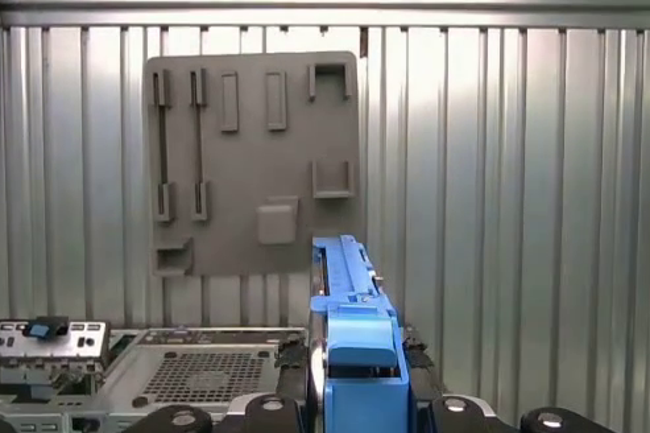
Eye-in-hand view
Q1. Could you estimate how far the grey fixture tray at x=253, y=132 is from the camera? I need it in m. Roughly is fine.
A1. approximately 0.51 metres

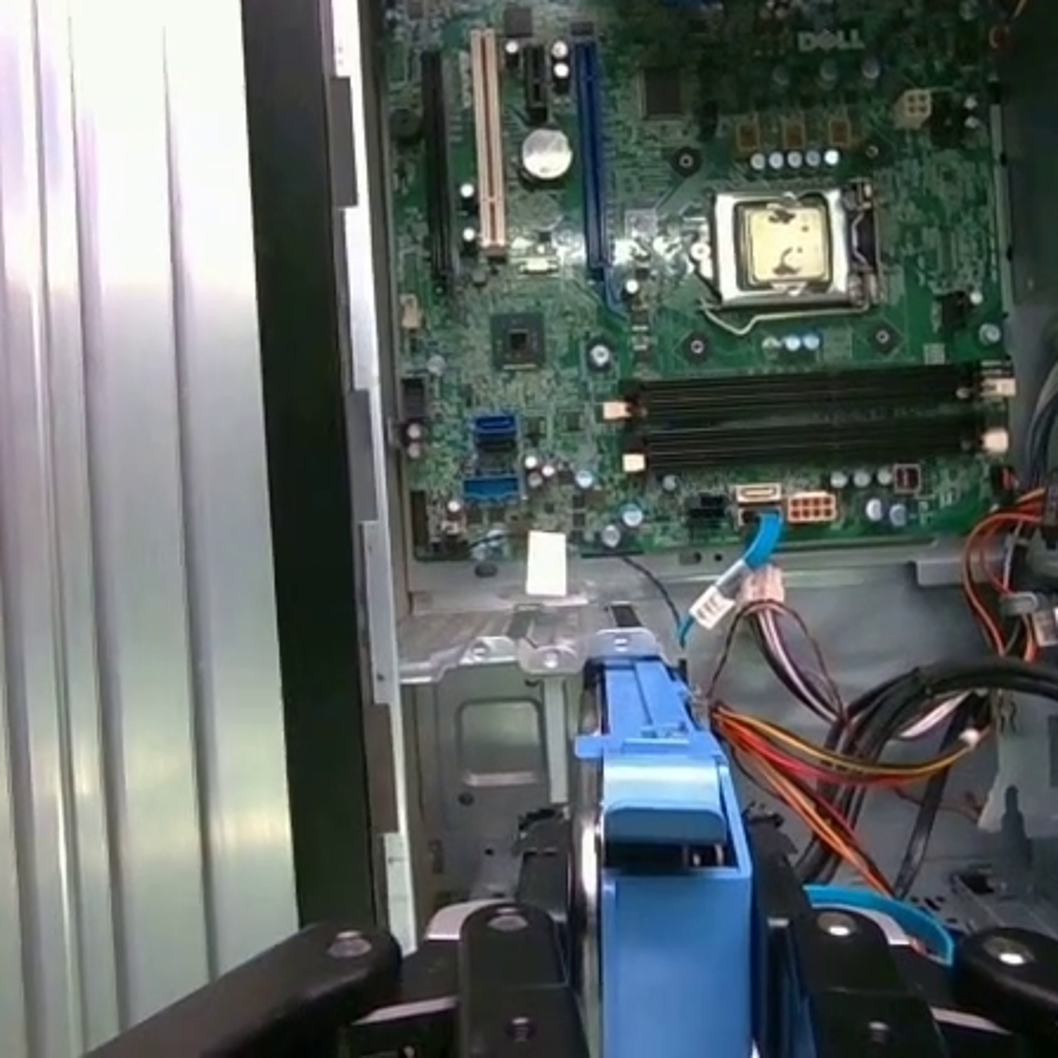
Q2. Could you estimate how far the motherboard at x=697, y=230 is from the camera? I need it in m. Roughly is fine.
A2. approximately 0.38 metres

